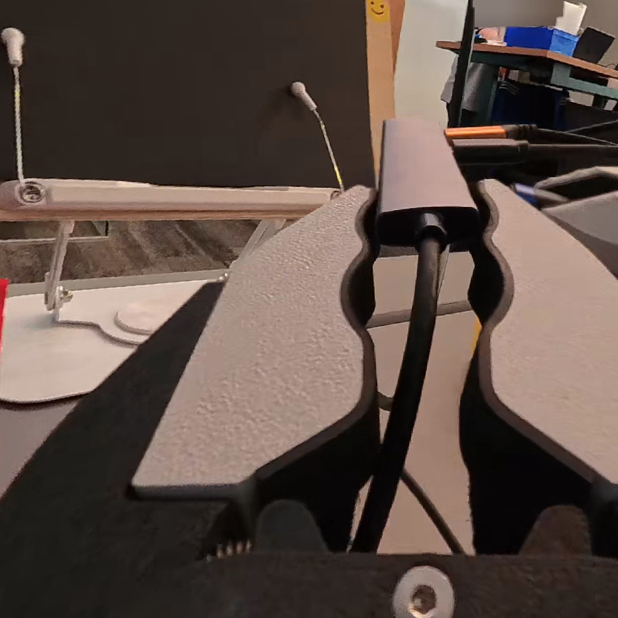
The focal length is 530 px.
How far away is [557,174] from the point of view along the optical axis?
0.149 metres

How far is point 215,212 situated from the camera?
0.386 metres

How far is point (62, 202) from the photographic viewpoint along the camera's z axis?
326mm

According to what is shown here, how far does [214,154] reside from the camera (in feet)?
1.237

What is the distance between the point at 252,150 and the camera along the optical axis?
1.274 ft

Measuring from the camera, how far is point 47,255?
2.567 metres

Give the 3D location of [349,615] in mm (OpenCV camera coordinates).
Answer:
(5, 27, 54)

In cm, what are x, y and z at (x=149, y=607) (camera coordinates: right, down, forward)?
(-1.3, 2.6, 5.8)

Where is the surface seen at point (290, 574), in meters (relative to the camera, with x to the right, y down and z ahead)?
(0.000, 0.024, 0.057)

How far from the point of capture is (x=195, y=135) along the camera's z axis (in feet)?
1.213

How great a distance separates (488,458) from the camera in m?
0.073

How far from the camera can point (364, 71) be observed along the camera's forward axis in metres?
0.430
